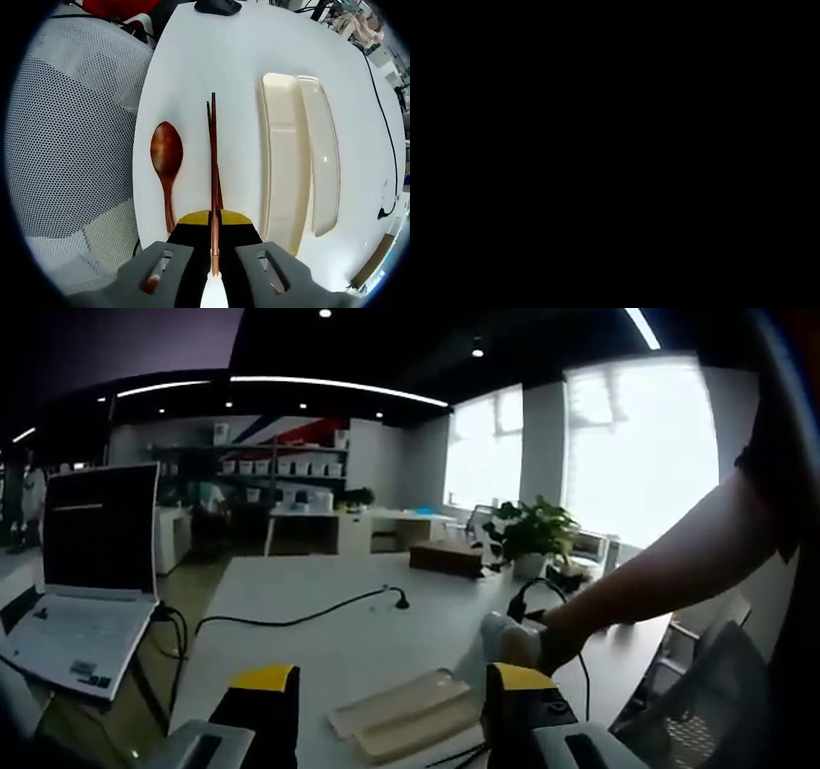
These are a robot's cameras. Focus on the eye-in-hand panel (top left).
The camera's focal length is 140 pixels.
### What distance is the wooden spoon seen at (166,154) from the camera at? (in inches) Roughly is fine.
Roughly 6 inches.

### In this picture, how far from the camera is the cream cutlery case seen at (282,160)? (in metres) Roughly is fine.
0.14 metres from the camera.

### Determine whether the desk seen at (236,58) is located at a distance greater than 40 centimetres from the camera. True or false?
false

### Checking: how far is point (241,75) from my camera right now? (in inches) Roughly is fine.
6 inches.

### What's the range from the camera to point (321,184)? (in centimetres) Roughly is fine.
13 centimetres.

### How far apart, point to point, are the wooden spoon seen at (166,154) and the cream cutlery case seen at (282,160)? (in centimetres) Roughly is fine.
13 centimetres

